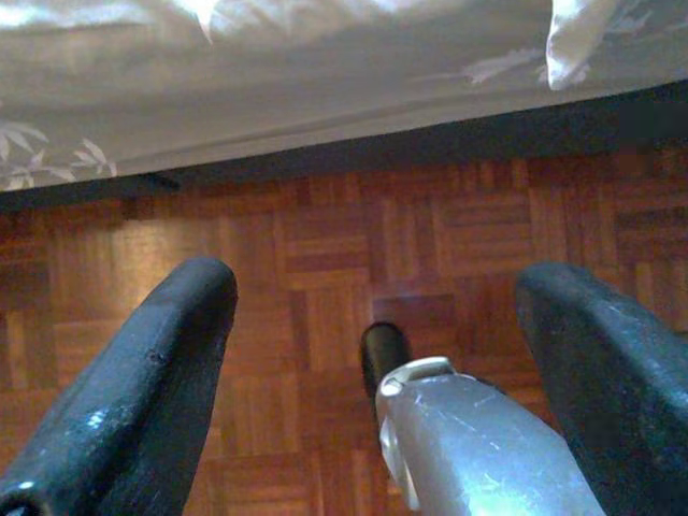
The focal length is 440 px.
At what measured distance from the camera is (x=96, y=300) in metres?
0.678

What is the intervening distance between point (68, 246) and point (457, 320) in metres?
0.617

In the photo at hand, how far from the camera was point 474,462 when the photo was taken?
6.72 inches

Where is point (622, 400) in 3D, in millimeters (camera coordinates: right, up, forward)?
(42, -21, 64)

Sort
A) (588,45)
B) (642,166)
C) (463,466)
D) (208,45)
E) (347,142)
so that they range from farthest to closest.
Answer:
(642,166) → (347,142) → (208,45) → (588,45) → (463,466)

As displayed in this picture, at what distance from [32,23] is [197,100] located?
106 millimetres

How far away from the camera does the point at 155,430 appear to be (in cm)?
6.0

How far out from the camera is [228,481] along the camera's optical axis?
26.54 inches

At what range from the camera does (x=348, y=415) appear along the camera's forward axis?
0.666m

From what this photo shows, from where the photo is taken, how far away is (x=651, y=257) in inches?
25.40

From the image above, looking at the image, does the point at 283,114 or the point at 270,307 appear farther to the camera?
the point at 270,307

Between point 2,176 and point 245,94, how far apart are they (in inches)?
11.81

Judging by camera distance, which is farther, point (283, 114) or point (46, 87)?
point (283, 114)

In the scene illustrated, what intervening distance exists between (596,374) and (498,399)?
0.563 feet

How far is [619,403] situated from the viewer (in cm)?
6.5

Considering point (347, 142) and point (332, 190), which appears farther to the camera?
point (332, 190)

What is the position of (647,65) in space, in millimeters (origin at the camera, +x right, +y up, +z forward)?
(241, 155, 342)

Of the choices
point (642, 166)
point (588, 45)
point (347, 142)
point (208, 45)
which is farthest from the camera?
point (642, 166)

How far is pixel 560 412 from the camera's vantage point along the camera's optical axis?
0.086m

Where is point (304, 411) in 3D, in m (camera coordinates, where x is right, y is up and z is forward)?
(-0.063, -0.236, 0.668)

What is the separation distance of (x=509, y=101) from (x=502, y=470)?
1.040 feet

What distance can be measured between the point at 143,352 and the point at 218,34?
25.9 cm

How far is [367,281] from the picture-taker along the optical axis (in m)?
0.661
